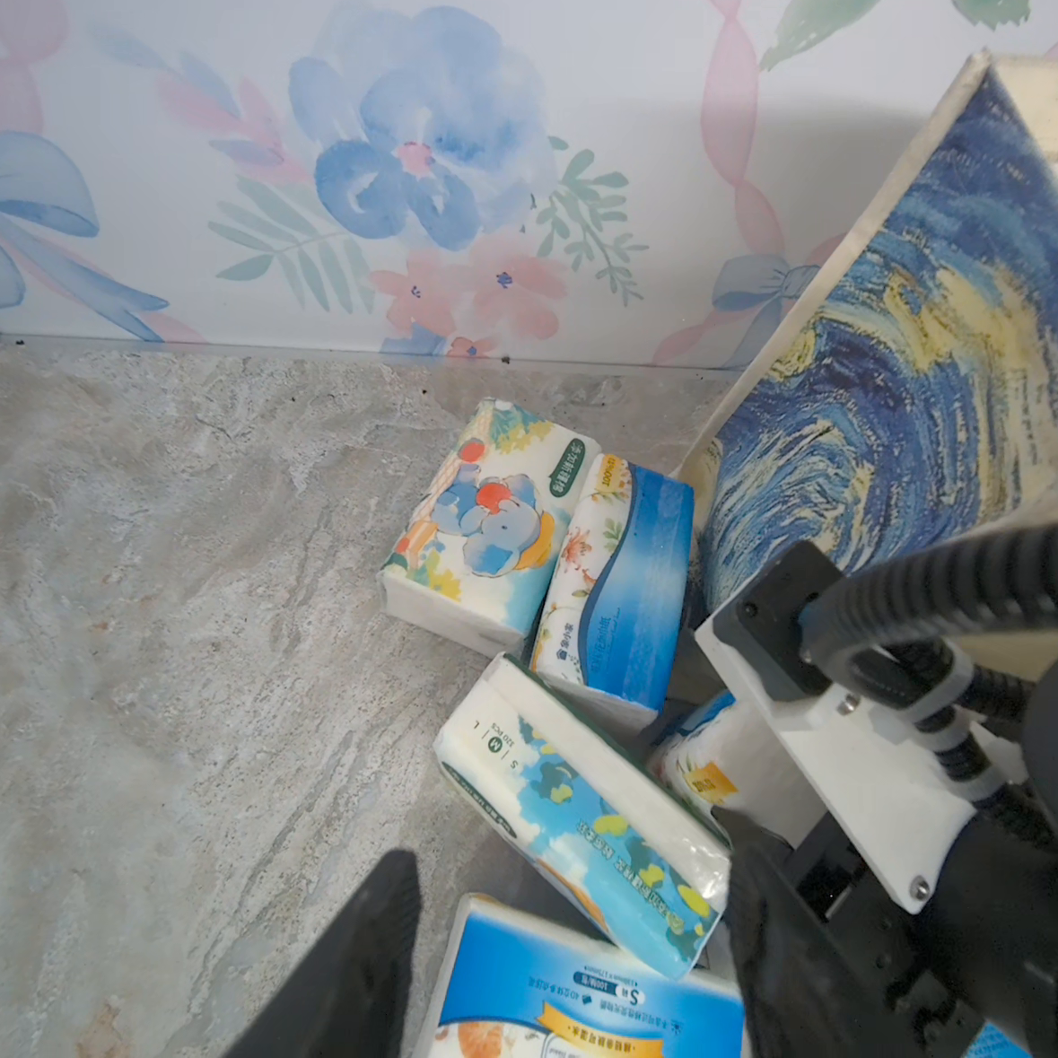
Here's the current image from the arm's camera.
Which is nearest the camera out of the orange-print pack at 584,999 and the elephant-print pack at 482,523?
The orange-print pack.

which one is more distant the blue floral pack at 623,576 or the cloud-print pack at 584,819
The blue floral pack.

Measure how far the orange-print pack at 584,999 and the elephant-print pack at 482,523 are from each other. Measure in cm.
22.1 cm.

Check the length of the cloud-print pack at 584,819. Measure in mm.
141 mm.

